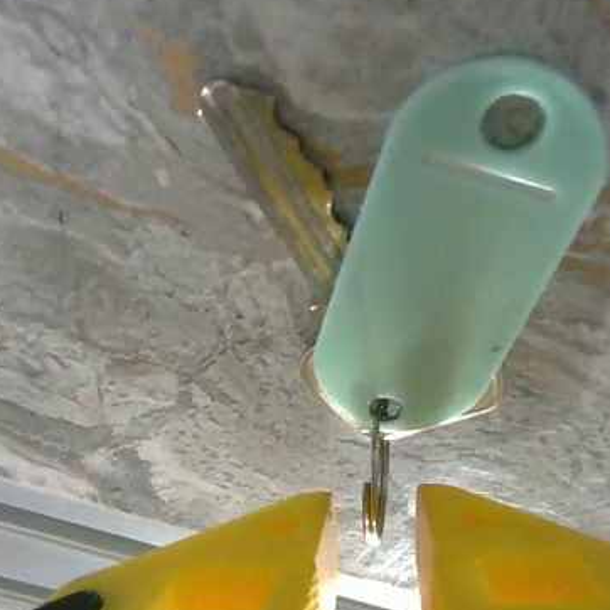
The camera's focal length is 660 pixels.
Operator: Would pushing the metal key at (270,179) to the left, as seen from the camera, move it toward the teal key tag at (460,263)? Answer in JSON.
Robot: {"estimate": "no"}
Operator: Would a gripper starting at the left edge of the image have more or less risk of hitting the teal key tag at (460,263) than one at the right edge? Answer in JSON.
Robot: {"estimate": "less"}
